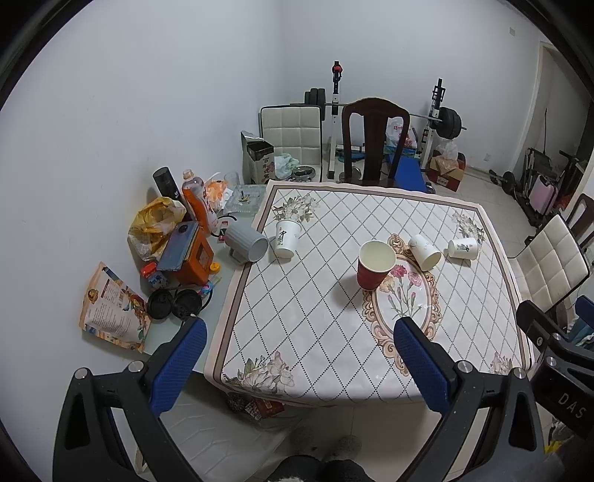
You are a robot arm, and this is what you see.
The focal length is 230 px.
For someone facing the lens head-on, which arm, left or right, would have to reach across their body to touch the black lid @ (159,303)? left
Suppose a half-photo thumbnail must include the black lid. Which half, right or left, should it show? left
